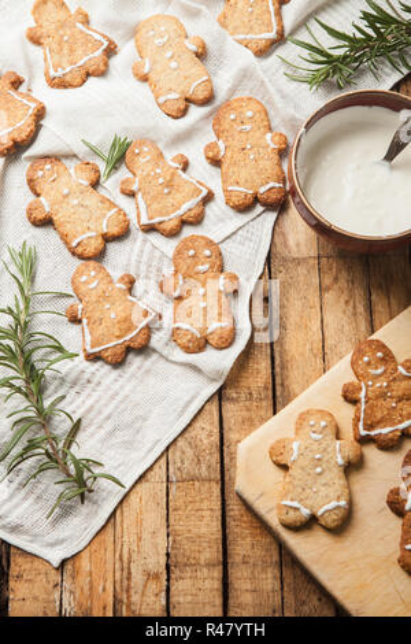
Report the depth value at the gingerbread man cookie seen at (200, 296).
78.3 centimetres
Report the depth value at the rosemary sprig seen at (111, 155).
79.6 centimetres
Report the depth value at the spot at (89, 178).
79.6 centimetres
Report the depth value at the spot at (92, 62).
80.9 centimetres
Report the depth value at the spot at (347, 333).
79.1 centimetres
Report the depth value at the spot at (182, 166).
79.6 centimetres
